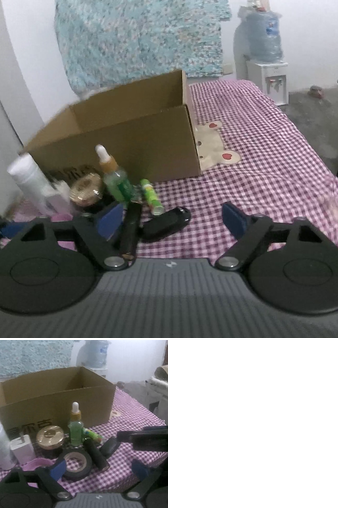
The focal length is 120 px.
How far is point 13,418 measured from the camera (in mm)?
217

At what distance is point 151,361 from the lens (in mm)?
2124

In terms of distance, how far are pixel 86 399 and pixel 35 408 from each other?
113 mm

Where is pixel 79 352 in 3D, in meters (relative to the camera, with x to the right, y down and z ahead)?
(-0.086, -0.991, 1.450)

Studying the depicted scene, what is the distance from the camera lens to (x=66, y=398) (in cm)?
24.5

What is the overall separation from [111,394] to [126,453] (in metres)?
0.151

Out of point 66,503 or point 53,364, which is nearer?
point 66,503

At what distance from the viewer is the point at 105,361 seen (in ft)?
4.827

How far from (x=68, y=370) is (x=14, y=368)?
3.793 feet

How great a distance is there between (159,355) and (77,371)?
9.534 feet

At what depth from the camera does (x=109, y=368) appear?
179.7 cm

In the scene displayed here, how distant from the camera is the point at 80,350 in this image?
4.720ft

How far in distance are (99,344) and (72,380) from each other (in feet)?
3.955

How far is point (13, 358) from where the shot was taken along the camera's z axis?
1.059m

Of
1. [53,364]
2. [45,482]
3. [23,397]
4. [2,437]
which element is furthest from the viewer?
[53,364]

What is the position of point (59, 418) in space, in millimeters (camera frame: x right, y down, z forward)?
(-56, -13, 267)

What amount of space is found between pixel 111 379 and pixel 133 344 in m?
0.819

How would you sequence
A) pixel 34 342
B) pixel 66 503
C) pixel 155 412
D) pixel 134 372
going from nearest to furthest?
1. pixel 66 503
2. pixel 155 412
3. pixel 34 342
4. pixel 134 372

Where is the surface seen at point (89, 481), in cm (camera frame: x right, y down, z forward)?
(0.8, 11.4, 21.8)

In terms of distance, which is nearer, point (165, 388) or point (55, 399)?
point (55, 399)

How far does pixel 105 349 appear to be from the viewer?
1332mm

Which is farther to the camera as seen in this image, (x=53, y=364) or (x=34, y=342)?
(x=53, y=364)

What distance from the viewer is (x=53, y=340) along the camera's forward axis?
1.174 meters
